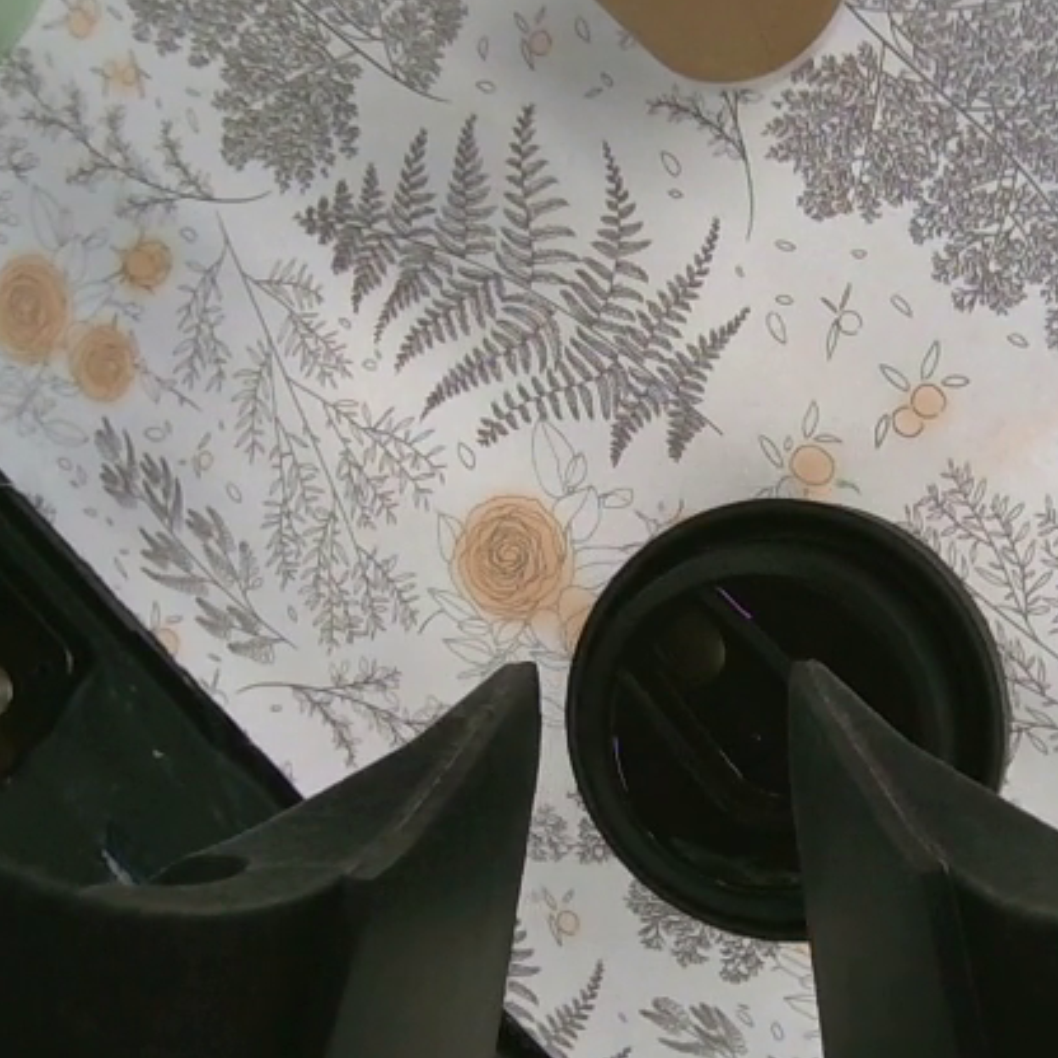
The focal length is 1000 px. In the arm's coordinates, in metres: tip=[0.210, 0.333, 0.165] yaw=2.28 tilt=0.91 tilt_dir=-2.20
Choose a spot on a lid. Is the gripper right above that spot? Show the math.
Lid: pixel (718, 726)
Where the gripper would land: (727, 663)
Gap right in the picture ~ -0.003 m
Gap up in the picture ~ -0.012 m
Picture right, in the arm's axes = (cos(yaw), sin(yaw)) = (cos(2.28), sin(2.28)) = (-0.651, 0.759)
Picture up, in the arm's axes = (-sin(yaw), cos(yaw)) = (-0.759, -0.651)
Move = gap right * picture right + gap up * picture up = -0.003 * (-0.651, 0.759) + (-0.012) * (-0.759, -0.651) = (0.011, 0.006) m
New position = tip + move = (0.210, 0.333) + (0.011, 0.006) = (0.221, 0.339) m
Distance to move = sqrt(0.011**2 + 0.006**2) = 0.013 m
Lined up (within 0.02 m)? 0.013 < 0.02, so yes
